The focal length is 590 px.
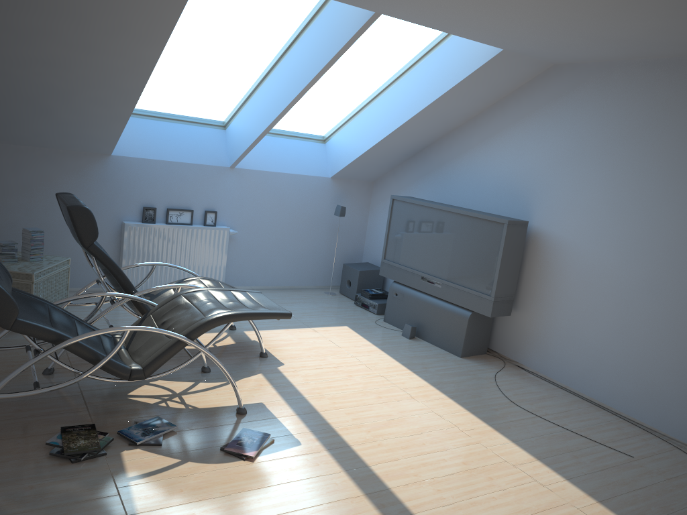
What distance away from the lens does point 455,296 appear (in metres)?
6.07

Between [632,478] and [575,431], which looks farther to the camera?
[575,431]

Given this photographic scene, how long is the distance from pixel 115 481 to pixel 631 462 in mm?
3415

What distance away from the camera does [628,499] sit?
370cm

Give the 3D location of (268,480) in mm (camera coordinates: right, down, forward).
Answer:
(-428, 1264, 3372)

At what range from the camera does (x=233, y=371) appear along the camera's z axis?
485 cm

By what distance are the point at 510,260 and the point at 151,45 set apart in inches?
145

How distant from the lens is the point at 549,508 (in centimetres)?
347

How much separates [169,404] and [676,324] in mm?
3861

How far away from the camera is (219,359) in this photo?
5081 mm

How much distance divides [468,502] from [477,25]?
337cm

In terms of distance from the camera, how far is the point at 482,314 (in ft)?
19.0

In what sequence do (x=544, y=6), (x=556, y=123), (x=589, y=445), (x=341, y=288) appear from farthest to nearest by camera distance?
(x=341, y=288) > (x=556, y=123) > (x=589, y=445) > (x=544, y=6)

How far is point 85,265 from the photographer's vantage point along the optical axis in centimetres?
643

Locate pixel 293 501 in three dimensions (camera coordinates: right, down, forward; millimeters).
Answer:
(-269, 1316, 3203)

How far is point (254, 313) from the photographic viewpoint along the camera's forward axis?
409cm

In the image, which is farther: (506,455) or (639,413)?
(639,413)

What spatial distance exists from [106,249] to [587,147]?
500 cm

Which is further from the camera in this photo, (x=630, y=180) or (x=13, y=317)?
(x=630, y=180)

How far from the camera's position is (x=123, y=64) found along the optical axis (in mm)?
4768

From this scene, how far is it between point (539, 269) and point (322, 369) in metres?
2.32

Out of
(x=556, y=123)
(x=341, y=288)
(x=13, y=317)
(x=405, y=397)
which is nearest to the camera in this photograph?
(x=13, y=317)

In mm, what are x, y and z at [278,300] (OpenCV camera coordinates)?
(-781, 522, 7177)
